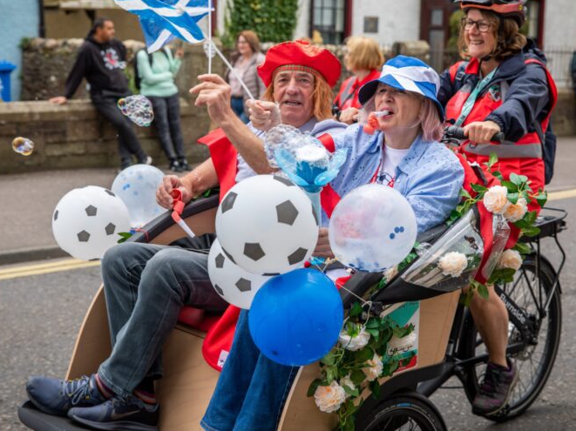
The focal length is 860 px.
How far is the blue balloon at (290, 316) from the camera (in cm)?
247.9
